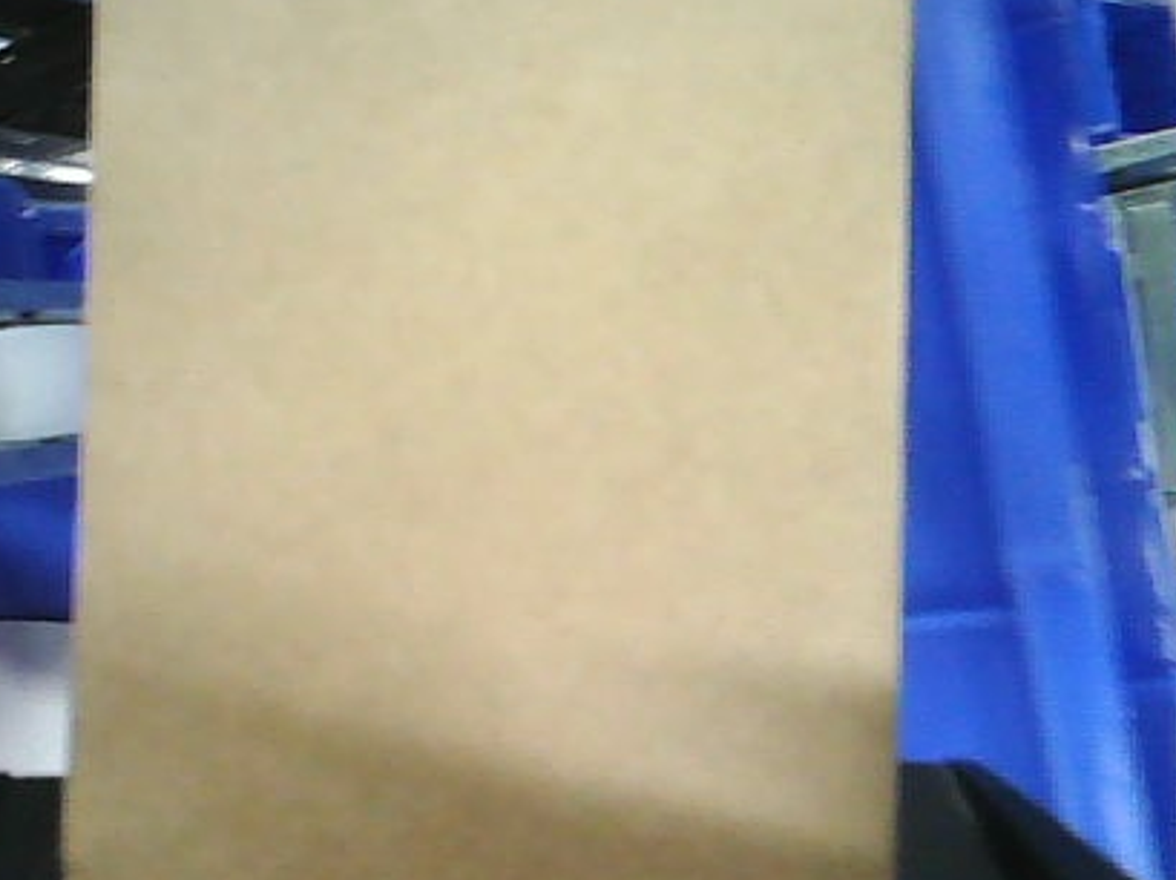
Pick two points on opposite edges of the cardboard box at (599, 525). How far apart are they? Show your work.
Actual span ~ 5.1 cm
Edges: (83, 515), (900, 531)
Span in pixels = sqrt((900 - 83)**2 + (531 - 515)**2) = 817 px
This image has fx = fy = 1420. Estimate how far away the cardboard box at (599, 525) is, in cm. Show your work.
Depth = focal length * actual span / span in pixels = 1420 * 5.1 / 817 = 8.9 cm
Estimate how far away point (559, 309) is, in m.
0.09
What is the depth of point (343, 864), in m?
0.09
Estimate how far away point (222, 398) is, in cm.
8.9
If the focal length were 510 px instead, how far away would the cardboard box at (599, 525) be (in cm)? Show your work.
Depth = focal length * actual span / span in pixels = 510 * 5.1 / 817 = 3.2 cm
